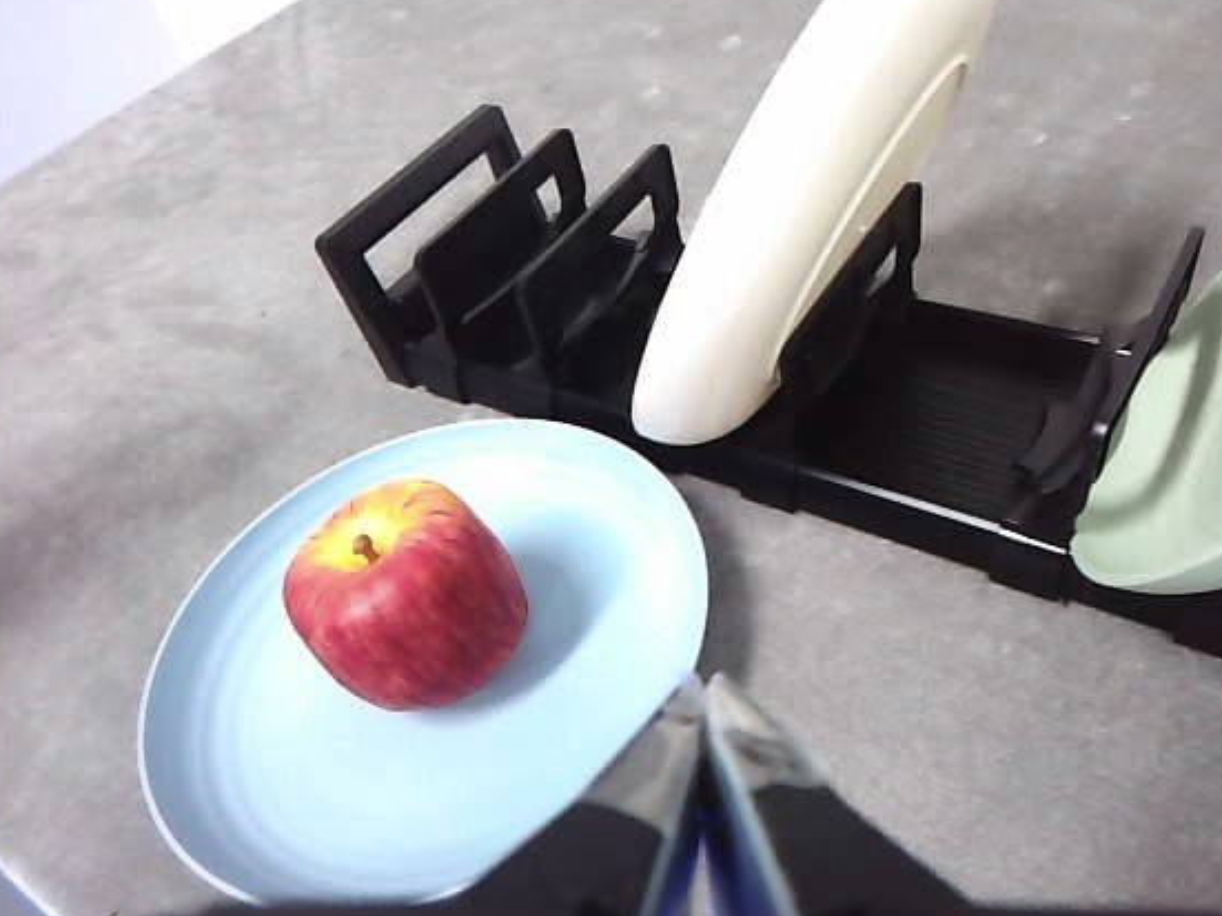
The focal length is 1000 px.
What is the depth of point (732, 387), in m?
0.304
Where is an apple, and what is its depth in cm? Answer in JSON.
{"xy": [406, 595], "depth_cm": 29.9}
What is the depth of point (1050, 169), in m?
0.490
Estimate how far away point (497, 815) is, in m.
0.314
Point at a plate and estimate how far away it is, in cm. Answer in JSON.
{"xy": [599, 542], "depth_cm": 37.8}
